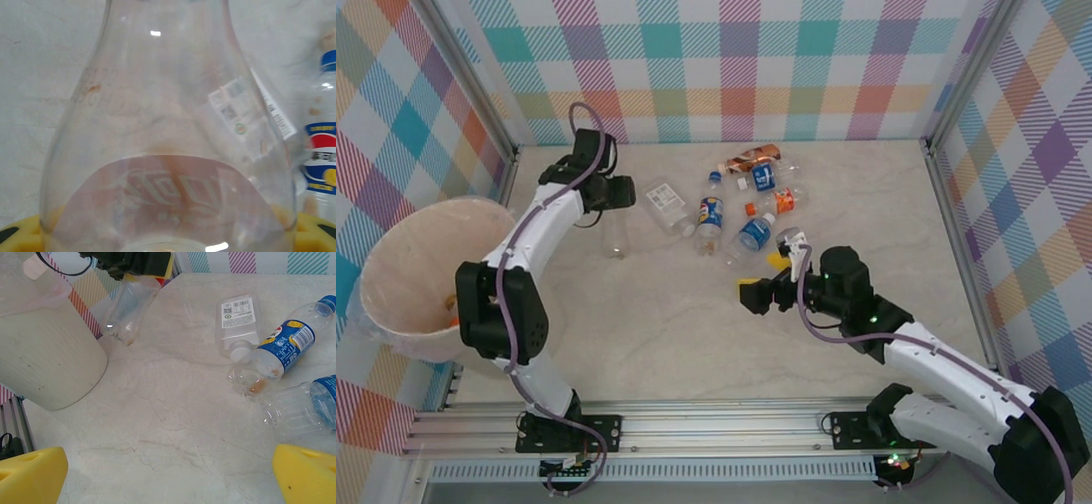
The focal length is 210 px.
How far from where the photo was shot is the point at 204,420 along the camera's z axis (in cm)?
33.2

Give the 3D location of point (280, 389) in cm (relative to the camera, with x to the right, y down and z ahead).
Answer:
(17.8, 1.6, 31.7)

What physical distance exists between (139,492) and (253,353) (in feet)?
0.87

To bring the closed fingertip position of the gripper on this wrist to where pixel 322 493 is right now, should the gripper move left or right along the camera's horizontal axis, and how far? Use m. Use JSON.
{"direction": "right", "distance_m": 0.049}

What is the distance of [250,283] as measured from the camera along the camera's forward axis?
548mm

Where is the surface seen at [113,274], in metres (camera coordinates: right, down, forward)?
(-0.083, -0.166, 0.327)

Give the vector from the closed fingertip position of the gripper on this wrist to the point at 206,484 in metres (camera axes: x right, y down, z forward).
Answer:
(0.052, 0.104, 0.175)

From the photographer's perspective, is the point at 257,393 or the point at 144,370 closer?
the point at 257,393

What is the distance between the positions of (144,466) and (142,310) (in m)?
0.25

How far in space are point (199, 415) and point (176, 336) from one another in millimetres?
244

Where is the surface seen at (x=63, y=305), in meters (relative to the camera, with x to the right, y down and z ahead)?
(-0.205, -0.147, 0.410)

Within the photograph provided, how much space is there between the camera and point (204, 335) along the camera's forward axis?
47.4cm

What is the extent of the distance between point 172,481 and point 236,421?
128 mm

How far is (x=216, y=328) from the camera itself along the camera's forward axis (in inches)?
15.46

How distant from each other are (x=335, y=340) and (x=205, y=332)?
24.1 cm

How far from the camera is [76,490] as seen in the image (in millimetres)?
334

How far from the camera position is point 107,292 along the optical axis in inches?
27.56

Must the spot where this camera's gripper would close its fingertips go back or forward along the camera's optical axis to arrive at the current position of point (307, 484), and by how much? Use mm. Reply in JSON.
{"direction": "back", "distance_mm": 21}

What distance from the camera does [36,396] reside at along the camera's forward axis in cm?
45.4

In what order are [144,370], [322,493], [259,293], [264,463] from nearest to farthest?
1. [322,493]
2. [264,463]
3. [144,370]
4. [259,293]

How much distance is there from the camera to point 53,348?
0.41m

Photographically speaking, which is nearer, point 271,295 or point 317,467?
point 317,467

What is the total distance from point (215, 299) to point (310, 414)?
0.41 meters

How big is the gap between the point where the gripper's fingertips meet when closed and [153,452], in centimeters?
25.0

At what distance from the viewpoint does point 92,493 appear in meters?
0.32

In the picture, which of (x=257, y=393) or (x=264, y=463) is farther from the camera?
(x=257, y=393)

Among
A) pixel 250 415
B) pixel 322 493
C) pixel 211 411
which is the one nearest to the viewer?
pixel 322 493
